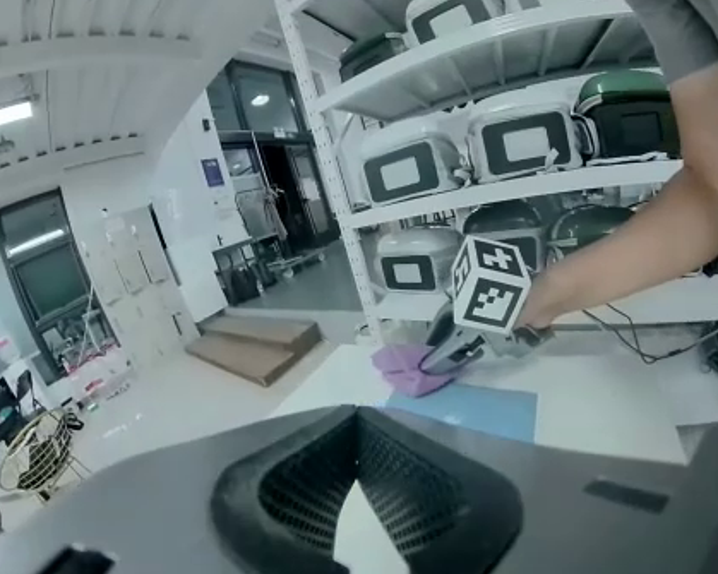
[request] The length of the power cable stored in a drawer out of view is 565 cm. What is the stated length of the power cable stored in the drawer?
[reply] The stated length of the power cable is 565 cm.
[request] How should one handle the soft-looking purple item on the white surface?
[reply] One should grasp it gently by a raised fold and lift it slowly.
[request] How far off is point <146, 161> from whoever took this picture? Report lengths in meters.
[reply] 2.72
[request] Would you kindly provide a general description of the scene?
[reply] The photograph shows an indoor workspace in which a person's arm extends from the right, operating a gripper fitted with a cube of black-and-white markers. The gripper is in contact with a purple item on a white surface beside a flat blue rectangle. White shelves holding rounded cases stand behind it, and dark-framed doors and windows are visible further back.
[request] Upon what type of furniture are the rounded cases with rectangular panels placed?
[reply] On white metal shelving.
